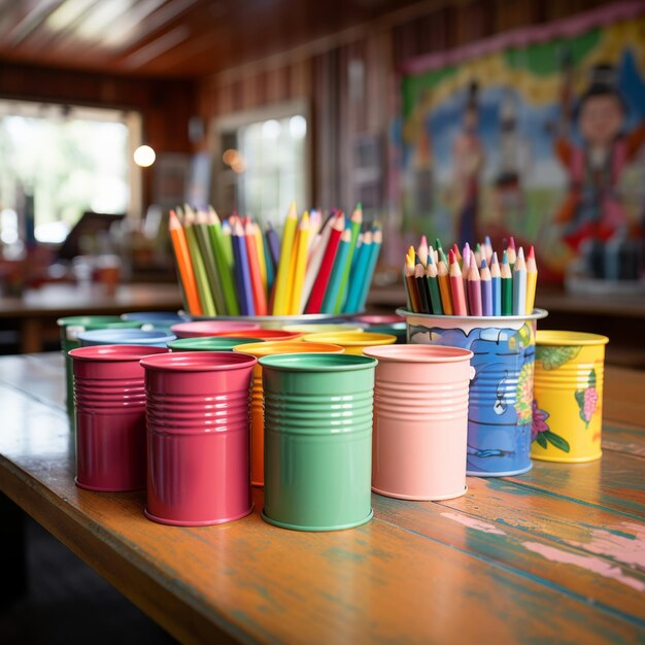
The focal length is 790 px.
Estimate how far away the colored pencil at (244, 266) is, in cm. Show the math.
Edges: (236, 219), (248, 316)
Real span across the view ≈ 13.9 cm
Apparent span = √((248 − 236)² + (316 − 219)²) = 98 px
Distance = focal length × real span / apparent span = 790 × 13.9 / 98 = 112.1 cm
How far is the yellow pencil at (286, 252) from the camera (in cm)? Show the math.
Edges: (294, 202), (278, 315)
Real span across the view ≈ 16.4 cm
Apparent span = √((294 − 278)² + (315 − 202)²) = 114 px
Distance = focal length × real span / apparent span = 790 × 16.4 / 114 = 113.6 cm
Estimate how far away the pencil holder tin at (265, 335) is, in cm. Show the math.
Edges: (217, 335), (302, 335)
Real span across the view ≈ 10.1 cm
Apparent span = 302 − 217 = 85 px
Distance = focal length × real span / apparent span = 790 × 10.1 / 85 = 93.9 cm
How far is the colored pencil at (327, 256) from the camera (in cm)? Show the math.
Edges: (343, 212), (311, 313)
Real span across the view ≈ 15.5 cm
Apparent span = √((343 − 311)² + (313 − 212)²) = 106 px
Distance = focal length × real span / apparent span = 790 × 15.5 / 106 = 115.5 cm
